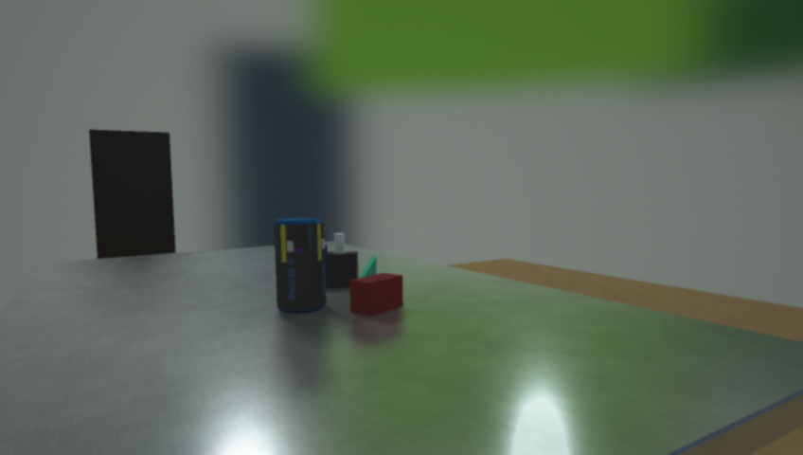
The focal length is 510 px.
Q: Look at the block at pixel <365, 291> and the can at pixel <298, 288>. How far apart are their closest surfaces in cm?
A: 4
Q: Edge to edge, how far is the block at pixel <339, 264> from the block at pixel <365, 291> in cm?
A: 12
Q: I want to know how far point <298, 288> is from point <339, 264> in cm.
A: 17
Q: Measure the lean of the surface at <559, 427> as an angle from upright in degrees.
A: 90
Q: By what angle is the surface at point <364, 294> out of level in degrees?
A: 90
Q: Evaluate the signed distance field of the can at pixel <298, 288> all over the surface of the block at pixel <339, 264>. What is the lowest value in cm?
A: 10
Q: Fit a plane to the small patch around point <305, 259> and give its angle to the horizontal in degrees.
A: 90
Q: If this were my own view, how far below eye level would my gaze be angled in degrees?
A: 5
